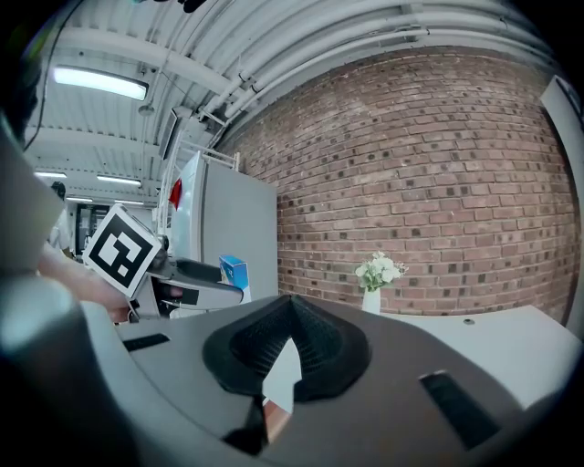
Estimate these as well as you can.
Operator: Based on this photo, what's the distance between point [269, 131] and point [412, 206] (cm)?
Robot: 124.6 cm.
Operator: Tell me if point [349, 161] is farther away than point [391, 250].
Robot: Yes.
Operator: So how far is point [204, 239] from point [349, 161] (cm)?
Robot: 81.6 cm.
Operator: What's the depth of point [185, 221] in this frame (cm)?
Robot: 49.4 cm.
Operator: dist point [359, 304] to point [391, 250] (cm)?
Robot: 32.4 cm.
Operator: Estimate how far from the lens point [269, 131] is. Use cm.
Robot: 109.7 cm.
Operator: Estimate the extra distance from the camera to point [359, 304] compared with point [204, 239]. Use cm.
Robot: 13.8 cm.
Operator: How far away from the viewer does point [412, 206] sit (cm)?
Robot: 52.0 cm.
